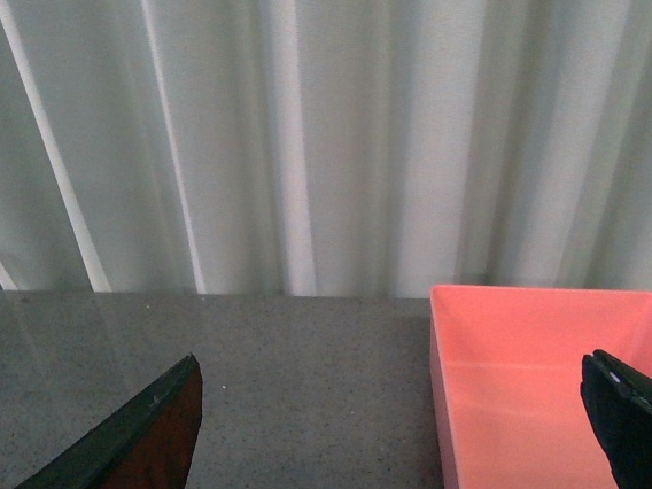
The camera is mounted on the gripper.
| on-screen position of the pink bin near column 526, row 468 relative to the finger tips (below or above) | below |
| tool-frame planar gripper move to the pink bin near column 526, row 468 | 15.7 centimeters right, 30.0 centimeters down |
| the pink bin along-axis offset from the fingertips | 18.8 centimeters |
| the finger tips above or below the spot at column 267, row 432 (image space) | above |
